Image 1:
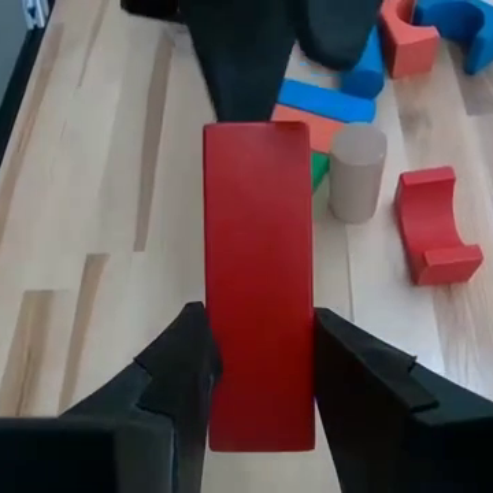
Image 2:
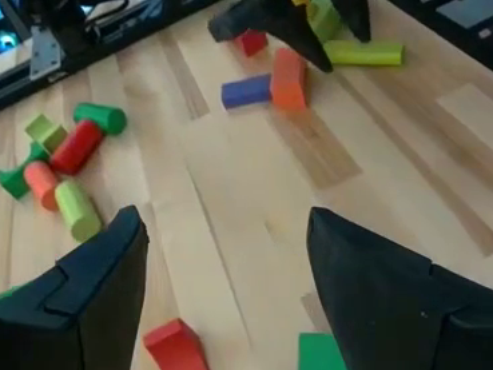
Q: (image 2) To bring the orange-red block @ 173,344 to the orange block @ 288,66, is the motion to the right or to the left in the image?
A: Right.
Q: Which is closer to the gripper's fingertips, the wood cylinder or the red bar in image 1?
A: The red bar.
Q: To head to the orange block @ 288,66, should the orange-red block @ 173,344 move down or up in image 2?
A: Up.
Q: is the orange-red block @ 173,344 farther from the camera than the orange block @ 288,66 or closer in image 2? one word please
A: Closer.
